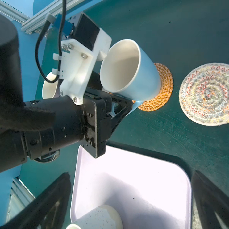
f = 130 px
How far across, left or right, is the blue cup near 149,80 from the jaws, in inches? 1.4 to the right
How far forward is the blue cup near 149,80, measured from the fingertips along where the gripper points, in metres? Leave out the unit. 0.135
